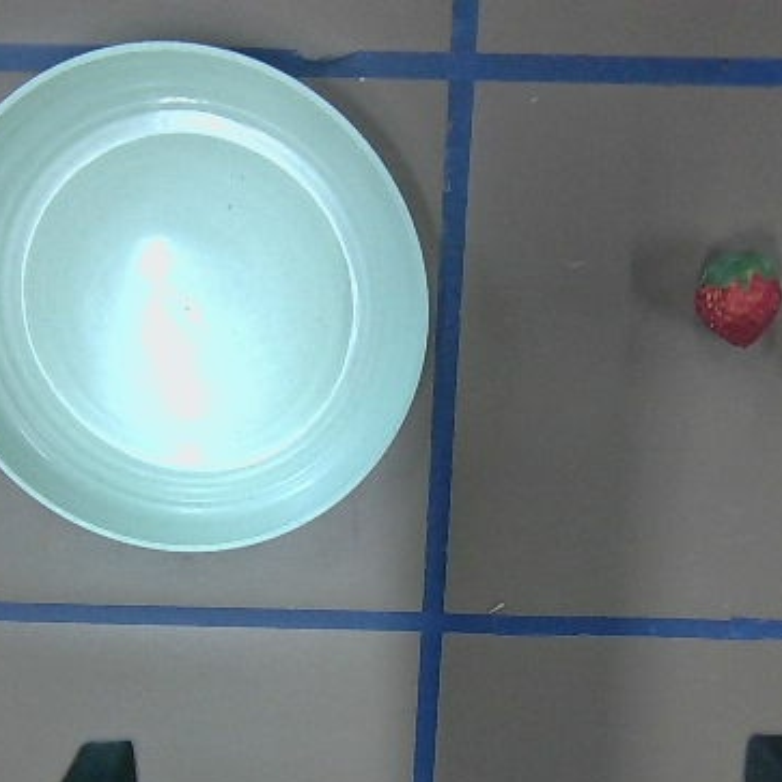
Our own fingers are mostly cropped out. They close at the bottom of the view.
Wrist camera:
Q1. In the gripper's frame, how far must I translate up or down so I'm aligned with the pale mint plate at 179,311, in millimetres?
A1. up 67 mm

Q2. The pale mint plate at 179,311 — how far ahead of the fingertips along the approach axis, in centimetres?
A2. roughly 27.3 cm

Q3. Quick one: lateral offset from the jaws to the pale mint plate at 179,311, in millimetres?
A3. left 94 mm

